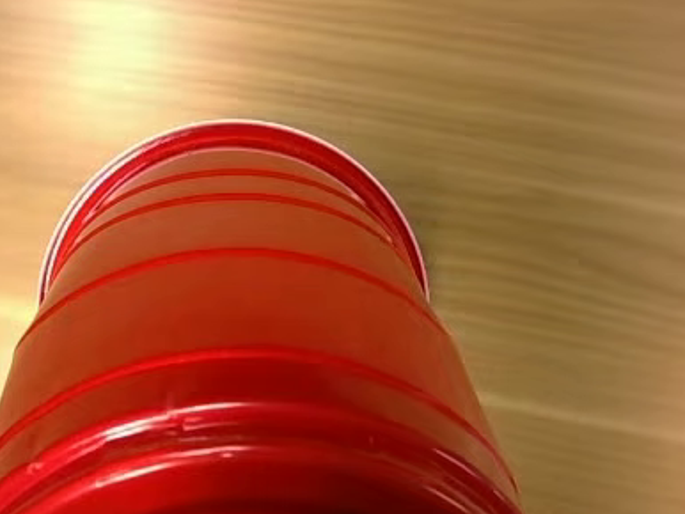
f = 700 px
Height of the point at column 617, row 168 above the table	0 centimeters
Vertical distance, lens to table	33 centimeters
